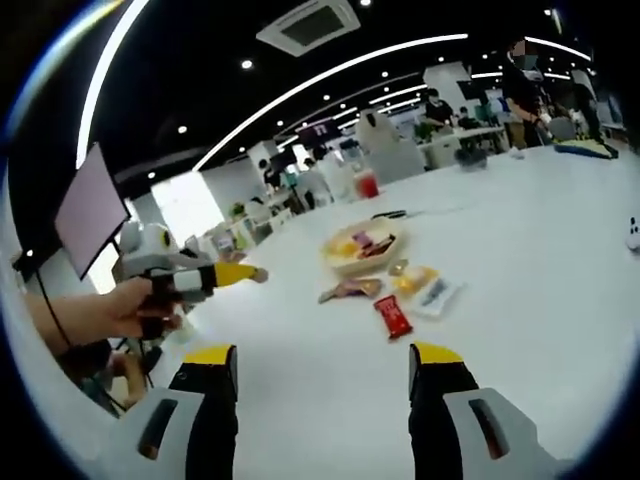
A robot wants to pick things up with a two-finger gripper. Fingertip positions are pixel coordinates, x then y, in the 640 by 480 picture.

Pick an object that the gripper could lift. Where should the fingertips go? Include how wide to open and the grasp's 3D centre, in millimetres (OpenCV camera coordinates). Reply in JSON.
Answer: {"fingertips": [[377, 323], [408, 308]], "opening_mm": 48, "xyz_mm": [95, 95, 274]}

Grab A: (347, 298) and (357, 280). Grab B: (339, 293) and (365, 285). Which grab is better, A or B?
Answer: A

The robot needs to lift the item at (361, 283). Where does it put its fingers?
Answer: [[353, 302], [365, 277]]

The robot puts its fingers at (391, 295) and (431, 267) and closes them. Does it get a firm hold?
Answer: Yes

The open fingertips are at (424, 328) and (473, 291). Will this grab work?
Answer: No

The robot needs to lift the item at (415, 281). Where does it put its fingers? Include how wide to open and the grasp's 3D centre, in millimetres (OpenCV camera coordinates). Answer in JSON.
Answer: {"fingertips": [[400, 299], [439, 269]], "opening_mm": 86, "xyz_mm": [149, 55, 299]}

